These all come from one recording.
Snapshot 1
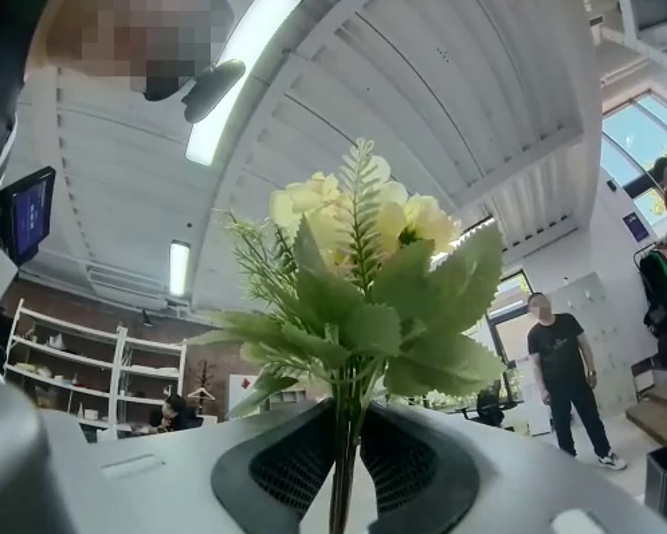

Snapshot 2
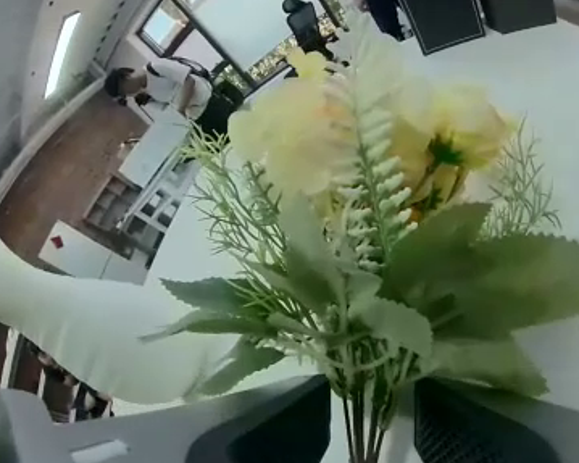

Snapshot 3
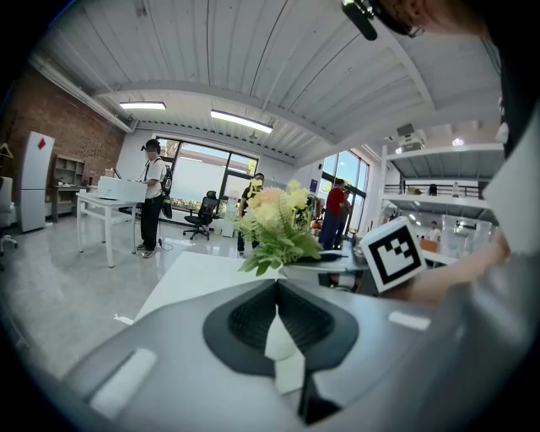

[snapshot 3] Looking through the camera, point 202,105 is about 1.94m away.
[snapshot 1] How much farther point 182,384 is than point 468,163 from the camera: 0.67m.
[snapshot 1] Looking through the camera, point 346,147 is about 1.60m away.
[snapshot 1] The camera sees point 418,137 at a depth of 1.51m.
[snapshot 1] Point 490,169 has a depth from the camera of 1.69m.
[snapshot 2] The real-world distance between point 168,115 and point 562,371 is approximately 2.22m.
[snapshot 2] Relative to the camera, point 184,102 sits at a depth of 1.87m.
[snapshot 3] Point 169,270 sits 0.38m from the camera.
